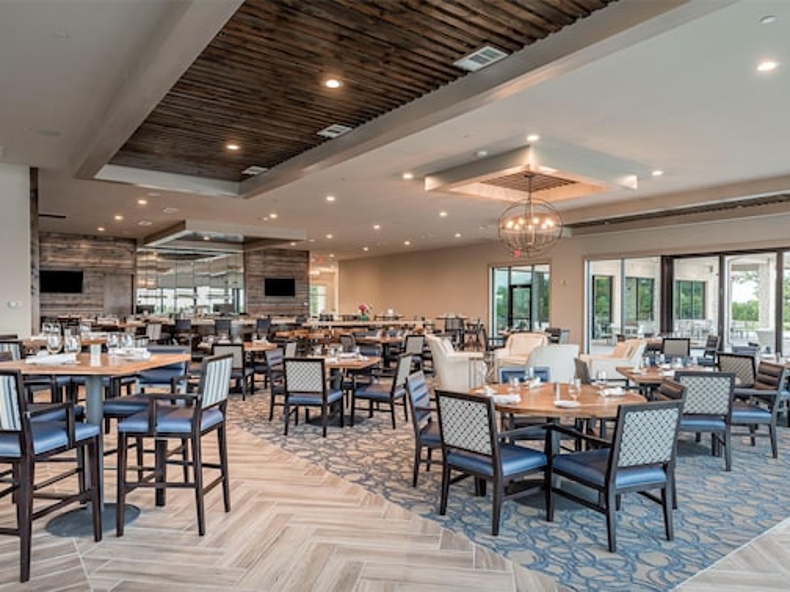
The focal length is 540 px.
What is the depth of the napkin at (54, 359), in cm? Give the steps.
Edges: (25, 360), (76, 358)
Actual span ≈ 35.6 cm
Span in pixels = sqrt((76 - 25)^2 + (360 - 358)^2) = 51 px
Distance from the camera = focal length * actual span / span in pixels = 540 * 35.6 / 51 = 376.9 cm
